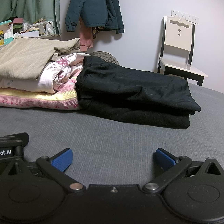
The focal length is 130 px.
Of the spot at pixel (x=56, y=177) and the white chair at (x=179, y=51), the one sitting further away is the white chair at (x=179, y=51).
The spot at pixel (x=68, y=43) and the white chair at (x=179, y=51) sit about 53.0 in from each other.
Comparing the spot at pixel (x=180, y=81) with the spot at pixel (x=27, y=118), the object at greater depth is the spot at pixel (x=180, y=81).
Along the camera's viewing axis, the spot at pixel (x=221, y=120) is 8.2 in out.
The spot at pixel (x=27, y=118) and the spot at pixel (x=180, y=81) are 11.5 in apart.
